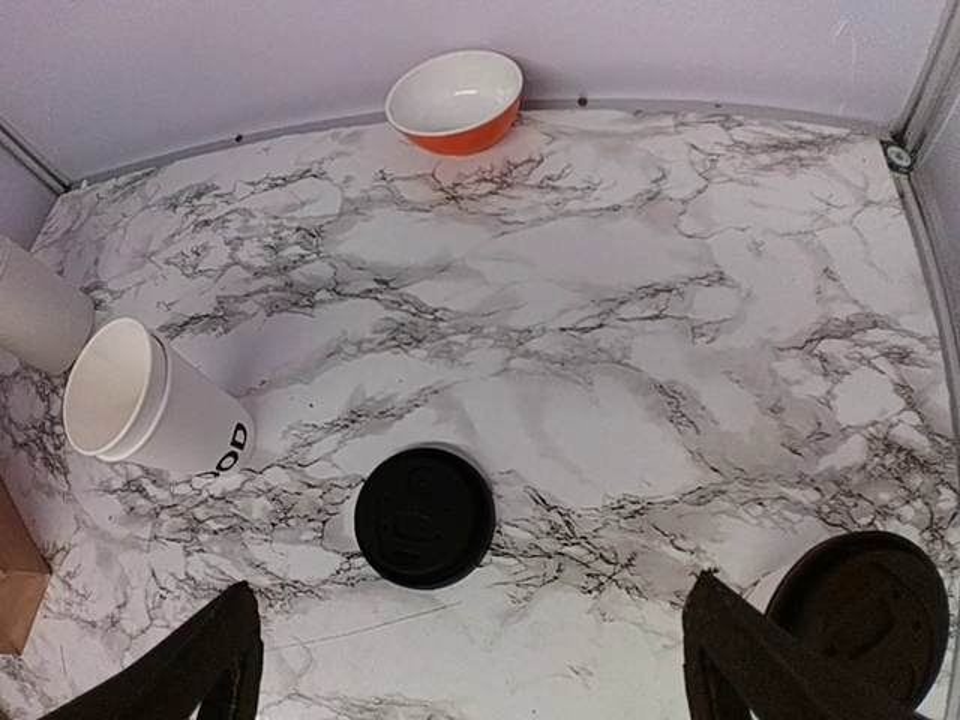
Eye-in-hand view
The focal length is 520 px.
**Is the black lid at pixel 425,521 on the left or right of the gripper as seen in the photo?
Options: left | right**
left

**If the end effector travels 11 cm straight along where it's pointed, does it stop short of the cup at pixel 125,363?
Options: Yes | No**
Yes

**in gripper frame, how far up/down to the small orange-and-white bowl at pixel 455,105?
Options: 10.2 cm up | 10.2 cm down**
10.2 cm up

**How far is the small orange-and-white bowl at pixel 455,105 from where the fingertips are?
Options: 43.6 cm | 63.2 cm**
43.6 cm

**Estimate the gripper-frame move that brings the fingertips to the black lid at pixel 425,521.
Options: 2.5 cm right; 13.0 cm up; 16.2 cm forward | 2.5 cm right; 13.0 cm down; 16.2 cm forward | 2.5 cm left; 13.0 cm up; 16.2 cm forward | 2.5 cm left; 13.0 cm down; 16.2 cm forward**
2.5 cm left; 13.0 cm down; 16.2 cm forward

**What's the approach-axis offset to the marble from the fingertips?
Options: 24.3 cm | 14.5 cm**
24.3 cm

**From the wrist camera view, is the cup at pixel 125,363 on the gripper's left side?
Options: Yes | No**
Yes

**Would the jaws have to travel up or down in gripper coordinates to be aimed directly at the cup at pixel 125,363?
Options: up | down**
down

